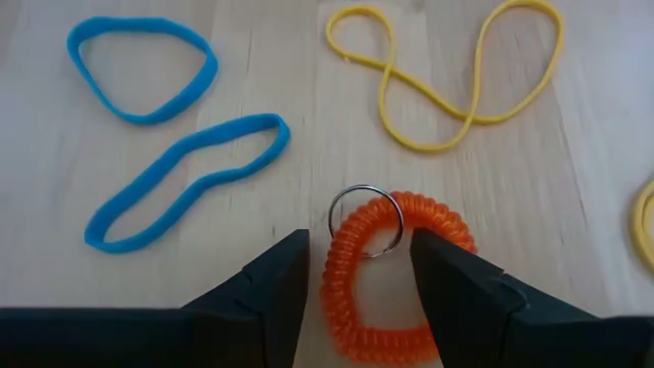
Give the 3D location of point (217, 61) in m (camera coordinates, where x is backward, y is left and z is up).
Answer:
(-0.132, 0.045, 0.050)

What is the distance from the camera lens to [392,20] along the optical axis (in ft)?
0.441

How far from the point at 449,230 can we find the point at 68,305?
0.407ft

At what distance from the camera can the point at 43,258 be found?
11.1cm

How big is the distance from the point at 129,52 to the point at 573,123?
6.88 inches

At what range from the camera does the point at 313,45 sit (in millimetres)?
132

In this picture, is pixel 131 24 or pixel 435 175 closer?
pixel 435 175

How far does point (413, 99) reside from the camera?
0.123 m

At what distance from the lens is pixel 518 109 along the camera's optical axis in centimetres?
11.9

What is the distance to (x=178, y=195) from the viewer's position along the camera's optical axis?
0.116 m

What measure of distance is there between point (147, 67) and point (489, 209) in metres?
0.141

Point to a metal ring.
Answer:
(359, 187)

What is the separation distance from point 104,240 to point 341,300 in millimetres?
83

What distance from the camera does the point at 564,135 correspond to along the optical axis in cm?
11.6

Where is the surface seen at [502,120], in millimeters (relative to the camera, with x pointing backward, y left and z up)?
(-119, -62, 24)

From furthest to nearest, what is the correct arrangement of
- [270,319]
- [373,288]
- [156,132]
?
[156,132] > [373,288] > [270,319]

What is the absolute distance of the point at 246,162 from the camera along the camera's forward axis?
11.9 centimetres
